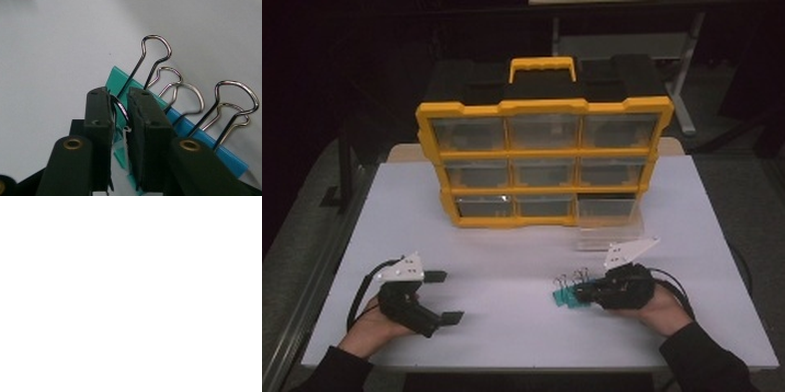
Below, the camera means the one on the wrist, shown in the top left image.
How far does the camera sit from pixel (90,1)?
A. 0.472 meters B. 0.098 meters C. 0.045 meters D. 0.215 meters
D
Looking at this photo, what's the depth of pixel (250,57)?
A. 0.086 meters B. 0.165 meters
B
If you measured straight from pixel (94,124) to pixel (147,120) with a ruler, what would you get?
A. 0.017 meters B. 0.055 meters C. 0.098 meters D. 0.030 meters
A
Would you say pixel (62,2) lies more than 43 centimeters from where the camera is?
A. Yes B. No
B
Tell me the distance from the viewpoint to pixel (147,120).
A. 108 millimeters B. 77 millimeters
B
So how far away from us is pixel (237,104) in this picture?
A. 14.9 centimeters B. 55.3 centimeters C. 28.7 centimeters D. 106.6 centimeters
A
